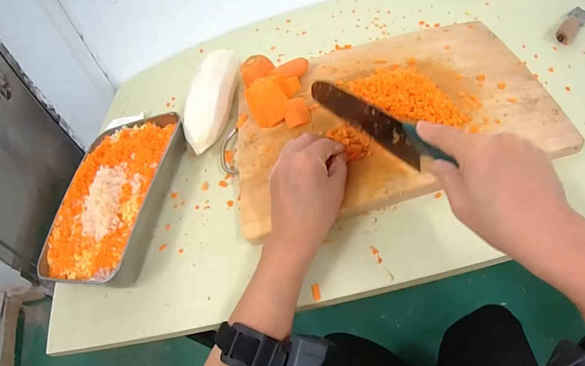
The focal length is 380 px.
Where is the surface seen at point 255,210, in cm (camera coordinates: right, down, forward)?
(-3.8, 2.8, 38.6)

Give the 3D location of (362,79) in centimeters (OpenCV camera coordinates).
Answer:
(8.3, -13.2, 45.5)

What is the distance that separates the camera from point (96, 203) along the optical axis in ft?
1.39

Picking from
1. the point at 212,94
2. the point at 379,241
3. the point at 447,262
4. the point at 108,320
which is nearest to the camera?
the point at 447,262

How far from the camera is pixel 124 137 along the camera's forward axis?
0.53 meters

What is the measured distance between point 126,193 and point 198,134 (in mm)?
118

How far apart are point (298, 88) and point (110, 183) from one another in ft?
0.91

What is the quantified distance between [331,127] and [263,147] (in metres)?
0.08

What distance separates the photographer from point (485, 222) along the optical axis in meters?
0.20

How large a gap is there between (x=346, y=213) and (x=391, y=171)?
62 millimetres

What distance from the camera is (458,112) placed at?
382mm

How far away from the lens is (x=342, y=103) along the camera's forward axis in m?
0.37

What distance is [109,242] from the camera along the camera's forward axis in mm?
399

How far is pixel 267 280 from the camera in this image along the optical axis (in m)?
0.31

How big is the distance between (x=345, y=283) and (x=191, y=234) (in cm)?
19.5

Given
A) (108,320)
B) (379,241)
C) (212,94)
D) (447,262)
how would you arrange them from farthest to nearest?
(212,94) > (108,320) > (379,241) > (447,262)

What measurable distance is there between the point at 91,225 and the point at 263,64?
30.4cm

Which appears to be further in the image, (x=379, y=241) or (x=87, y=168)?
(x=87, y=168)

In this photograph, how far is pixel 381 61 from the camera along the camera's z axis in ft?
1.58

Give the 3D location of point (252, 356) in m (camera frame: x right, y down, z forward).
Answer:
(-0.035, 0.133, 0.272)

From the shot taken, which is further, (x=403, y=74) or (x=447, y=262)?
(x=403, y=74)

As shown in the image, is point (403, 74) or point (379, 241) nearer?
point (379, 241)

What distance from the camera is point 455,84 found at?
413mm
